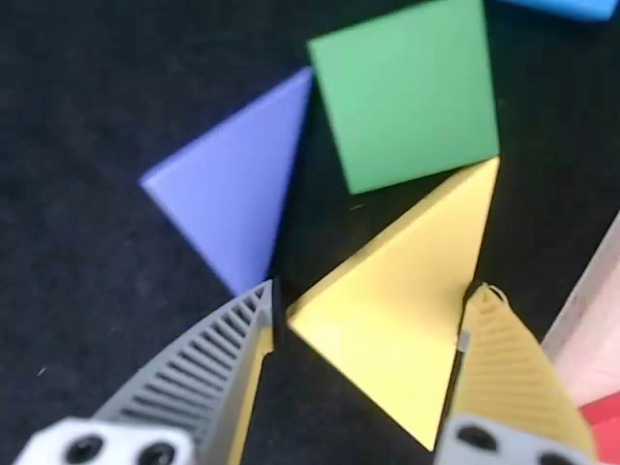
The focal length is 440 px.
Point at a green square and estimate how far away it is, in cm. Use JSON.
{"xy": [407, 91], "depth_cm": 9.6}
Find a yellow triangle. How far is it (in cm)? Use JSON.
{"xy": [397, 329], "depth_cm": 12.2}
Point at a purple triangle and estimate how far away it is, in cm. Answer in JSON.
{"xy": [232, 184], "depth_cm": 10.7}
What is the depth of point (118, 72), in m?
0.10
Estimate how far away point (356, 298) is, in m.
0.12
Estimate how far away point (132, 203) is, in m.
0.11
